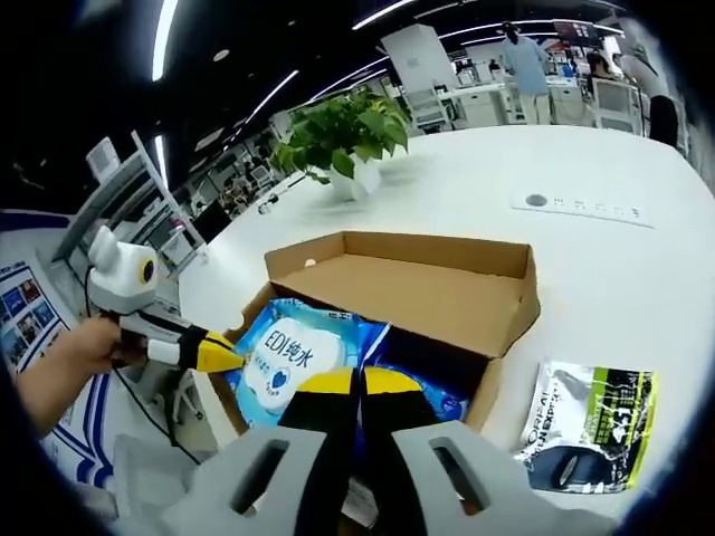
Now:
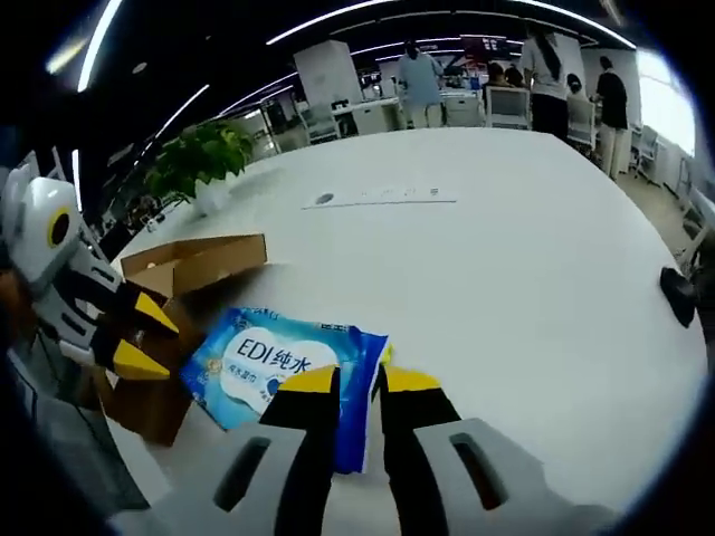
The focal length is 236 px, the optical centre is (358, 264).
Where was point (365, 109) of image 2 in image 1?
[472, 95]
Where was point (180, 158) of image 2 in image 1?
[331, 128]
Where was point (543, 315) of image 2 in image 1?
out of view
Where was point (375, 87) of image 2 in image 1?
[469, 72]
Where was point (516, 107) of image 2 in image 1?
[620, 102]
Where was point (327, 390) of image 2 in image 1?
on the gripper
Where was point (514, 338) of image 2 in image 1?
out of view
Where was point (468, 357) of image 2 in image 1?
out of view
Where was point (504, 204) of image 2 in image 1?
out of view
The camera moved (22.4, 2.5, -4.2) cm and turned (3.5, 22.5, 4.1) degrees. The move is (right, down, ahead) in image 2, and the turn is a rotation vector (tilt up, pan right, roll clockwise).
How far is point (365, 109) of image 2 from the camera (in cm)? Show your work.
In image 1: (472, 95)
Lens distortion: too large to triangulate
Estimated depth ≈ 252.0 cm
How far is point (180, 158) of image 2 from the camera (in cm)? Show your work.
In image 1: (331, 128)
Lens distortion: too large to triangulate
Estimated depth ≈ 46.6 cm
